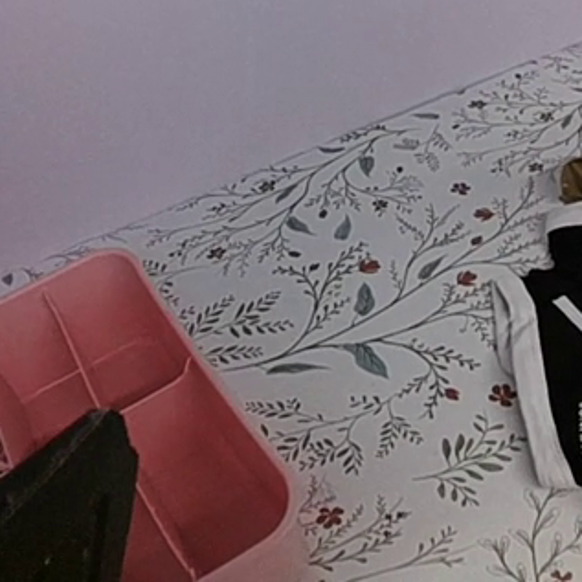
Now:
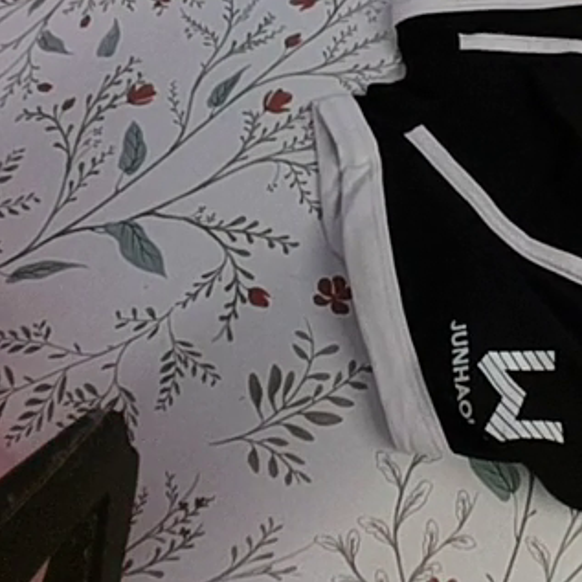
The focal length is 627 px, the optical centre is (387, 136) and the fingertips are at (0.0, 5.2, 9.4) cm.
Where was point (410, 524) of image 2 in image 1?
[543, 535]
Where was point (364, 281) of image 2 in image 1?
[524, 384]
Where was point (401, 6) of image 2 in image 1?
[551, 221]
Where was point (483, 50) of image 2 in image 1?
out of view
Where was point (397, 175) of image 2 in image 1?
[547, 324]
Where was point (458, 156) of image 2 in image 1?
out of view
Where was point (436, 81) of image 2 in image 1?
[573, 269]
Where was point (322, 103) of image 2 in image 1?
[498, 280]
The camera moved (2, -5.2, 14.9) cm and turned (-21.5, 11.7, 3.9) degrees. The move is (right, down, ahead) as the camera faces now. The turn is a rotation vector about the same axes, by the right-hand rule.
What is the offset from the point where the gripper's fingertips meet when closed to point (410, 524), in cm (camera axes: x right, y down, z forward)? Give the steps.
Same point in image 1: (543, 535)
Lens distortion: too large to triangulate
Estimated depth ≈ 19.5 cm
Right of the camera ≈ 0.8 cm
Down from the camera ≈ 13.9 cm
From the fingertips = (right, down, depth) - fingertips = (0.8, 13.9, 19.5) - (0.0, 5.2, 9.4) = (0.8, 8.7, 10.1) cm
Between the fingers? no
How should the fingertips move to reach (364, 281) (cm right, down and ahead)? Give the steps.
Same point in image 1: (524, 384)
Lens distortion: too large to triangulate
Estimated depth ≈ 23.3 cm
Right of the camera = (x - centre x) · depth / focal length = (364 - 387) · 23.3 / 627 = -0.9 cm
Down from the camera = (y - centre y) · depth / focal length = (281 - 136) · 23.3 / 627 = 5.4 cm
From the fingertips = (right, down, depth) - fingertips = (-0.9, 5.4, 23.3) - (0.0, 5.2, 9.4) = (-0.9, 0.2, 13.9) cm
Between the fingers? no
